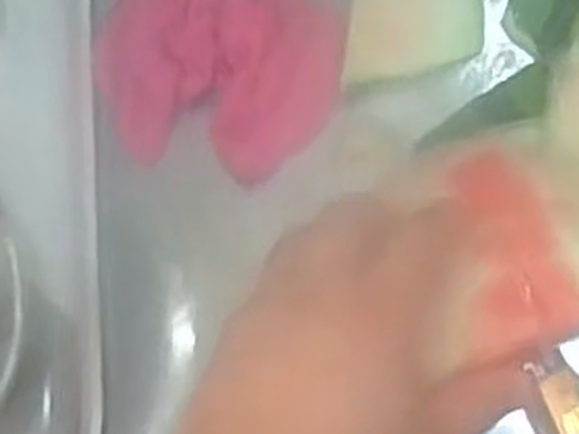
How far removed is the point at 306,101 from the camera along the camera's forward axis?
63.1cm

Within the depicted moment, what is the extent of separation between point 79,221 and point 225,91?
0.356ft

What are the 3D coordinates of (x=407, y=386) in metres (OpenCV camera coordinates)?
(0.046, 0.067, 0.428)

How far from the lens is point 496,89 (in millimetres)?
614

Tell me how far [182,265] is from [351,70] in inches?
5.77

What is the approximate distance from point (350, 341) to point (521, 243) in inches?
3.76

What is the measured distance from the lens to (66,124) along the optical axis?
628 millimetres

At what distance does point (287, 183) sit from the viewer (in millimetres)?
631

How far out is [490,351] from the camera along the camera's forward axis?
0.455 meters

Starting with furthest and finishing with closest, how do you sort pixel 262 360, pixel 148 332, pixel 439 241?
pixel 148 332, pixel 439 241, pixel 262 360

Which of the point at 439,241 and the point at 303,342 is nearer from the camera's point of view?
the point at 303,342

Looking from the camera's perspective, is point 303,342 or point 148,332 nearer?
point 303,342

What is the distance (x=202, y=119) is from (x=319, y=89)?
2.67 inches

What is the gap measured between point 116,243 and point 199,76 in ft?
0.343

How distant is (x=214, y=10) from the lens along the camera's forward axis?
24.84 inches

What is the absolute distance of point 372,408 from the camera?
0.415 m

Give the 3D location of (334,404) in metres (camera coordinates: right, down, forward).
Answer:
(0.017, 0.070, 0.408)

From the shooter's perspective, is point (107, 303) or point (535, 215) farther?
point (107, 303)

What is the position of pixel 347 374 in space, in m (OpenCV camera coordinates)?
(0.022, 0.060, 0.419)

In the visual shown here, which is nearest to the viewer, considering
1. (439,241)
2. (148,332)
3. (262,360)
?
(262,360)

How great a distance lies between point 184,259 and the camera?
63.0 centimetres

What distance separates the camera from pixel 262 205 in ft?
2.071

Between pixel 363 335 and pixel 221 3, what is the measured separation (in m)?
0.264
